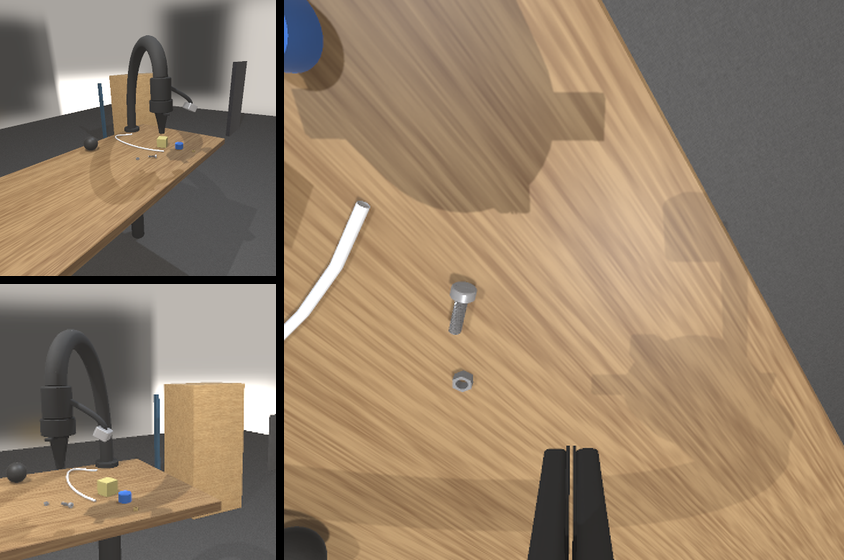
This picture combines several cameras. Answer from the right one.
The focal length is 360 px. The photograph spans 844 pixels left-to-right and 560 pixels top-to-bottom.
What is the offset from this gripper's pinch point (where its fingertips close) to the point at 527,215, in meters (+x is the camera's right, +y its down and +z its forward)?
(-0.023, -0.096, 0.095)

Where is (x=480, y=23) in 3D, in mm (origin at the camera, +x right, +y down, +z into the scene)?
(-38, -119, 168)

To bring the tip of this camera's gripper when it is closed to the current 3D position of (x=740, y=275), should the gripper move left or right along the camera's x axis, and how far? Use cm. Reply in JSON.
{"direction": "right", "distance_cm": 11.2}

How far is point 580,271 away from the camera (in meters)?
0.225

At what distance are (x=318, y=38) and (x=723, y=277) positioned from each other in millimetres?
246

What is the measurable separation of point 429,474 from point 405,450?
0.033 metres

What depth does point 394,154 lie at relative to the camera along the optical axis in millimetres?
195

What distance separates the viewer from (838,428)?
56.00 inches

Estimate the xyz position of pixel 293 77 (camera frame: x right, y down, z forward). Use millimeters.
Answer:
(-129, -97, 180)

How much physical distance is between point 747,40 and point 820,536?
3.175ft

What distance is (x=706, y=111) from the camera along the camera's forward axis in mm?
892

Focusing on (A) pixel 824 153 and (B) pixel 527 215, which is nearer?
(B) pixel 527 215

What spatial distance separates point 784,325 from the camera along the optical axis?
3.899 feet

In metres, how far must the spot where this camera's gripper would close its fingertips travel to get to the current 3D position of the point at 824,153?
1.155

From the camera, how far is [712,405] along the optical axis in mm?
278

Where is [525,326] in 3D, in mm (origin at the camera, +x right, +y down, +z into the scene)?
(-25, 31, 244)

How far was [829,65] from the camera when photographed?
2.761 ft

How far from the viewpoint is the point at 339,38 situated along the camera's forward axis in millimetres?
172

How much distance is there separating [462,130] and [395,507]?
0.334 m

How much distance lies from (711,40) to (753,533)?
960mm

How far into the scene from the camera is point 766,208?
100.4cm

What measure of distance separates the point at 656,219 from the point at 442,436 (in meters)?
0.237
